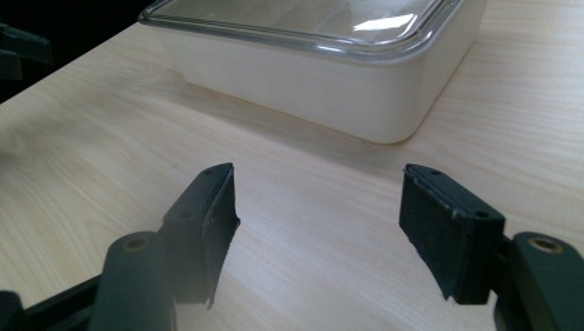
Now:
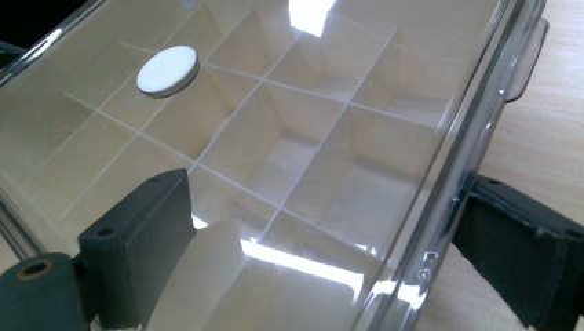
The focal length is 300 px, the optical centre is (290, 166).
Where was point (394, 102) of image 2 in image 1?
hidden
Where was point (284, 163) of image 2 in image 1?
hidden
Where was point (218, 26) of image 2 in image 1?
out of view
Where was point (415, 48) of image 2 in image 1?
out of view
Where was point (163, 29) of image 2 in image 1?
out of view
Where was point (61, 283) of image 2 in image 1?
on the gripper
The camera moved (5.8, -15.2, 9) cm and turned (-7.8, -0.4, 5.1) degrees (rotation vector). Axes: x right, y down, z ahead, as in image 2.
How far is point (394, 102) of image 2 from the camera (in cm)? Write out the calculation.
Match in image 1: hidden, so can't triangulate
Depth ≈ 19.4 cm
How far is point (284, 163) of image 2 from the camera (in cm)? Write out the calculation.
Match in image 1: hidden, so can't triangulate
Depth ≈ 19.5 cm
